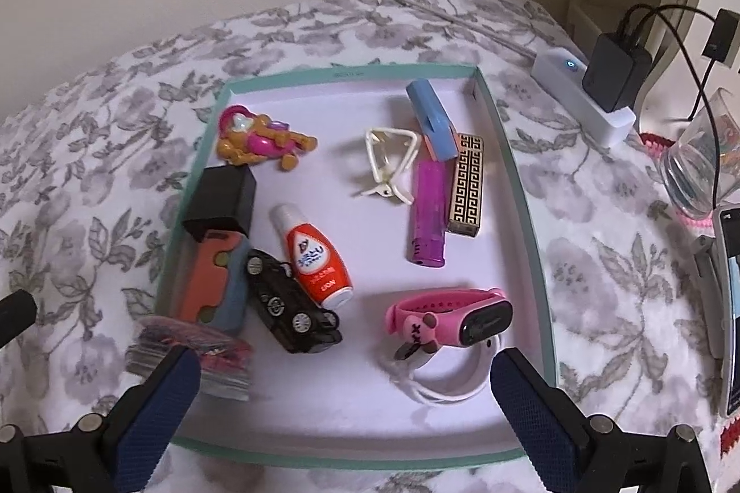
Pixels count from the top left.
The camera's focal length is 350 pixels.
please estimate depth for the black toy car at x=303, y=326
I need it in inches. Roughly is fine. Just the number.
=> 7
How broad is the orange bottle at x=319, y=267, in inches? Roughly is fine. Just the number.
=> 1
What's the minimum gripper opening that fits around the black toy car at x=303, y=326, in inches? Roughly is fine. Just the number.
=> 1
